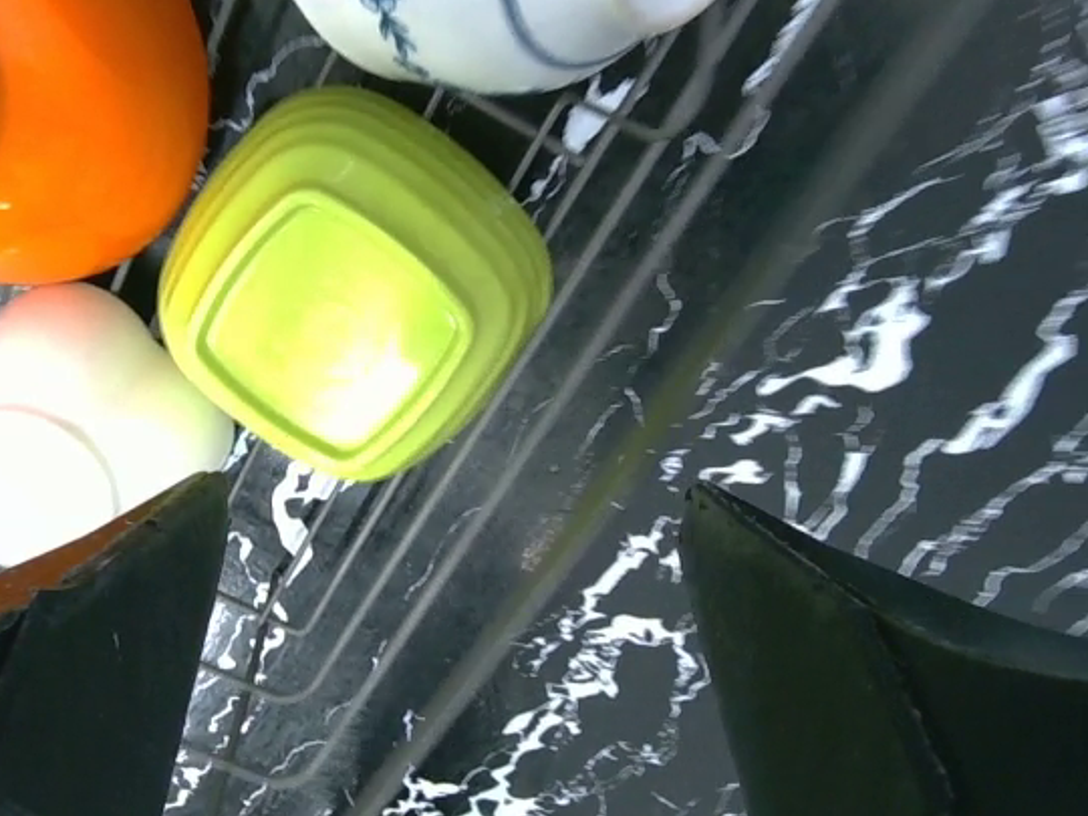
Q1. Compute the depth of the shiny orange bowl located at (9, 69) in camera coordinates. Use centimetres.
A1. 16.7 cm.

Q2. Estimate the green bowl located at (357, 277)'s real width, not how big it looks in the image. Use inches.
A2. 3.5 in.

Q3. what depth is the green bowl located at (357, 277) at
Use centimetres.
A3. 18.7 cm.

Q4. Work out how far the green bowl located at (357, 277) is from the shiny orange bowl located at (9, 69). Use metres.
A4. 0.086 m.

